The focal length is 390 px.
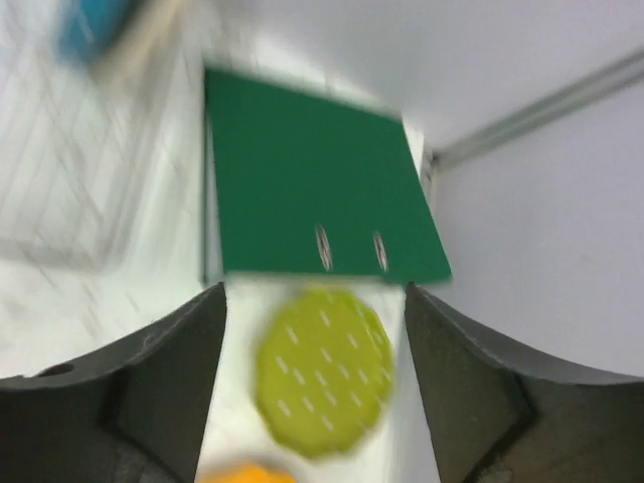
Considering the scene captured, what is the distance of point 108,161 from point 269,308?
23.5 cm

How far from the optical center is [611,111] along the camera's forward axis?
48.5 cm

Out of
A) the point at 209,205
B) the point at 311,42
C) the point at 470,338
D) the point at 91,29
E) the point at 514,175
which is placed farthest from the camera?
the point at 514,175

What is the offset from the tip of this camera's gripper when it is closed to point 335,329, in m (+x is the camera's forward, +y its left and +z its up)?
(0.342, -0.021, -0.088)

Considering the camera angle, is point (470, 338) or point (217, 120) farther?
point (217, 120)

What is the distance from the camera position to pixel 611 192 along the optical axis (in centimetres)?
45.4

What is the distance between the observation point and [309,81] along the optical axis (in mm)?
568

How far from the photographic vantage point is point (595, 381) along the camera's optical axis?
59 mm

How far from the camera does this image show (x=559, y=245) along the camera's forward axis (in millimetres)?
487

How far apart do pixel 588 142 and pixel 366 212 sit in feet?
0.981

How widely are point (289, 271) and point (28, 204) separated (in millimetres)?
253

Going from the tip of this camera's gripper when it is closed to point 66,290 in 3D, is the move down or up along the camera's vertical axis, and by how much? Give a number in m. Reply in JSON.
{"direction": "down", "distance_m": 0.024}

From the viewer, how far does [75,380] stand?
0.217ft

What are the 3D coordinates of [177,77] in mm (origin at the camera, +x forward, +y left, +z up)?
(465, 170, 196)

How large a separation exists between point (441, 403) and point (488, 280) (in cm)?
49.9

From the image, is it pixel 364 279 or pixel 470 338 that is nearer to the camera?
pixel 470 338

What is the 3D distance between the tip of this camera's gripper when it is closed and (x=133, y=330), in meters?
0.306

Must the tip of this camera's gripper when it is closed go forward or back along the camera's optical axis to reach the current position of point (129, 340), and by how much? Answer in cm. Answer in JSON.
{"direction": "back", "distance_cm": 5.4}

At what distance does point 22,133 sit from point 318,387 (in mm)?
406

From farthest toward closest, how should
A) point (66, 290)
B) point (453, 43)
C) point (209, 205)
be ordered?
point (453, 43)
point (209, 205)
point (66, 290)

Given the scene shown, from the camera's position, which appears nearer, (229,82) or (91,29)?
(91,29)

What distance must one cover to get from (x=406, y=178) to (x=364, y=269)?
190 mm

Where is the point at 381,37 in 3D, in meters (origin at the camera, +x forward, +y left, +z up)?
(0.505, -0.080, 0.264)

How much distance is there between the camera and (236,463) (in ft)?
1.343

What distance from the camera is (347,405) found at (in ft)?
1.568

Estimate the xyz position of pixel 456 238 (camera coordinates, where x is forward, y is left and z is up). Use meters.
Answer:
(0.644, -0.223, 0.006)

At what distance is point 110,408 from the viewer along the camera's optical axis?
6.8 cm
